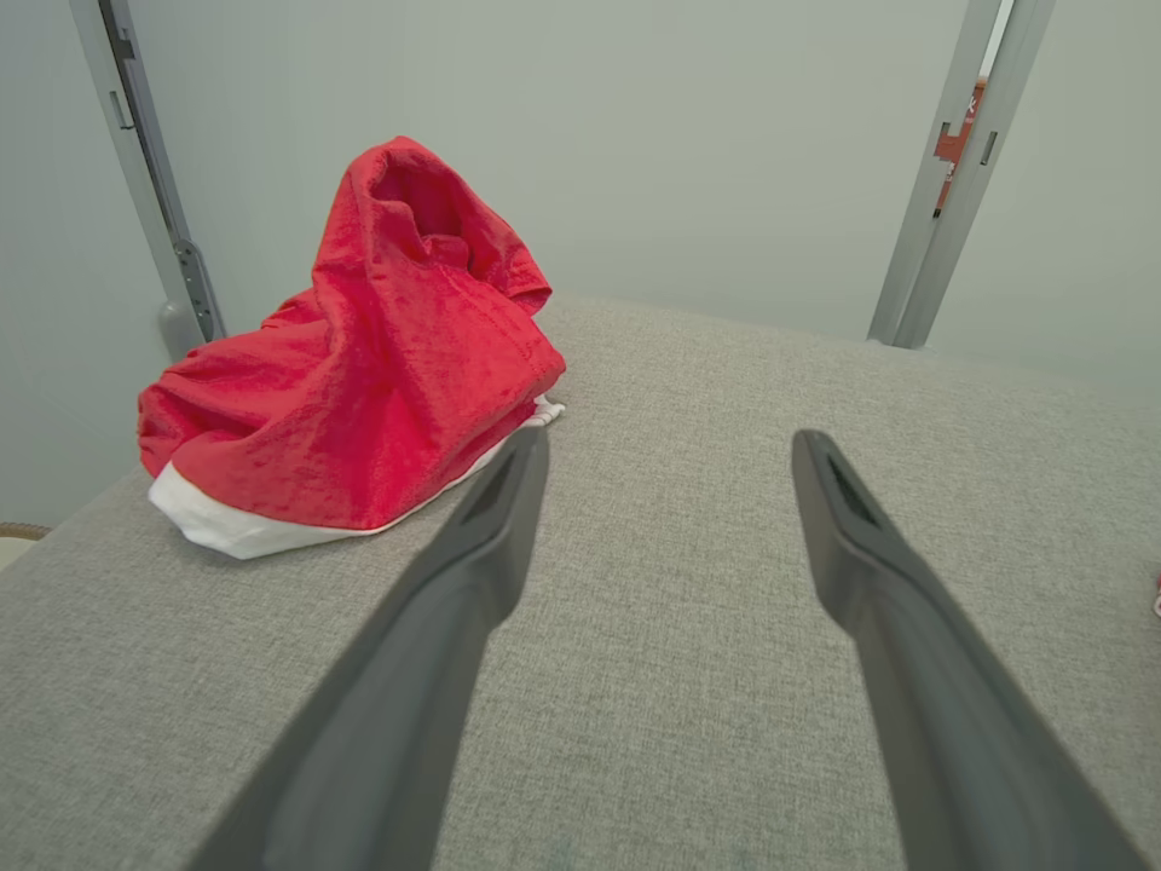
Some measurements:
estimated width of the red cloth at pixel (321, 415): 184 mm.
